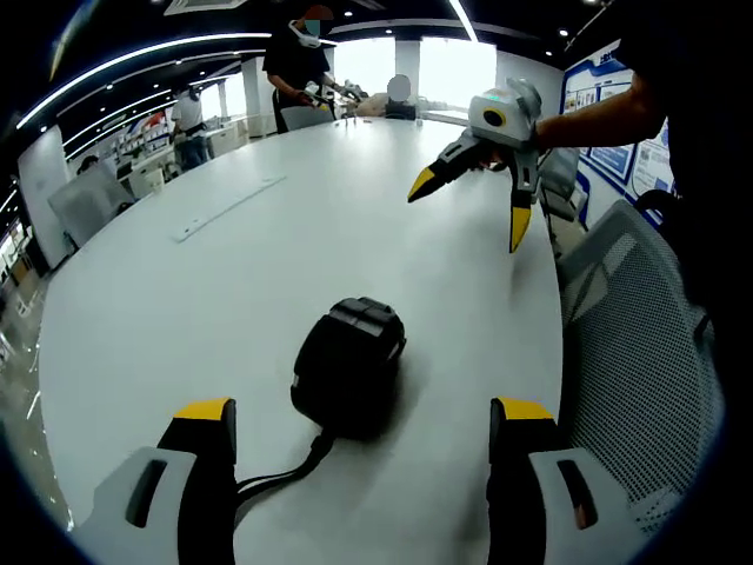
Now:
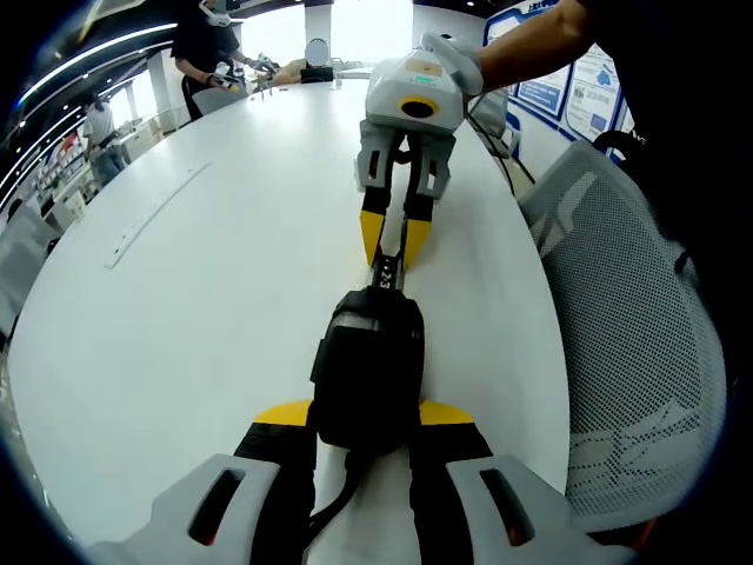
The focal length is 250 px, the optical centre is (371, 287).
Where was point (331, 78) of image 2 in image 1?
[413, 117]
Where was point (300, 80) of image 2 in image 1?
[384, 114]
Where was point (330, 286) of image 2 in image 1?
hidden
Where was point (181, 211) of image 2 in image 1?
[253, 211]
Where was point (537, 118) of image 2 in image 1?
[605, 181]
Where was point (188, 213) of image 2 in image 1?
[258, 215]
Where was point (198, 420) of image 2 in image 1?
[212, 373]
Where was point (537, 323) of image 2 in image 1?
[543, 375]
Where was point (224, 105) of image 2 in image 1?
[309, 125]
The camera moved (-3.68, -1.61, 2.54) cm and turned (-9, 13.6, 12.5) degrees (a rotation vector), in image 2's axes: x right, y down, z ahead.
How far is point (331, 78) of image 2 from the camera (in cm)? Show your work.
In image 1: (413, 117)
Lens distortion: too large to triangulate
Depth by eye ≈ 124.8 cm
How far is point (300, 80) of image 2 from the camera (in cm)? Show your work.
In image 1: (384, 114)
Lens distortion: too large to triangulate
Depth by eye ≈ 125.5 cm
